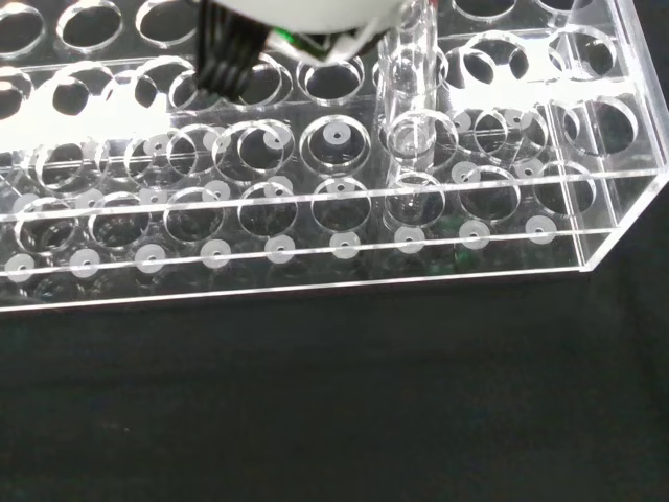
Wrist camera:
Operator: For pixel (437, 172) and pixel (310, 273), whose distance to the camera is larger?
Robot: Pixel (310, 273) is further away.
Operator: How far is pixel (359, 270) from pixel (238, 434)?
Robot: About 71 mm apart.
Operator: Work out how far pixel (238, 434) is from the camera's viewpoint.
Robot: Approximately 215 mm.
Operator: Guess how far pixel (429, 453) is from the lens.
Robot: Around 209 mm.
